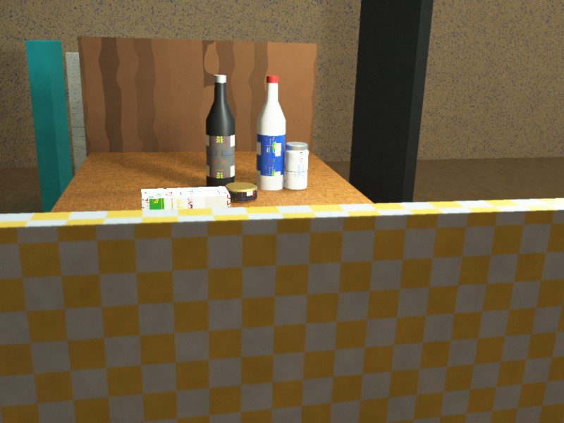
For the surface at 133,48 versus the bottle at 220,138, closer to the camera is the bottle at 220,138.
Depth comparison of the surface at 546,364 and the can at 242,192: the farther is the can at 242,192.
The distance from the camera to the jar at 295,166 comes out to 1.5 m.
The picture puts the surface at 203,161 at a depth of 1.8 m.
The distance between the lens and the surface at 151,193 is 1.1 m.
Comparing the surface at 69,213 and the surface at 221,144, the smaller distance from the camera belongs to the surface at 69,213.
Measured from the camera, the surface at 259,179 is 1.5 m away.
The direct distance between the jar at 295,166 and the can at 242,192 works out to 0.2 m.
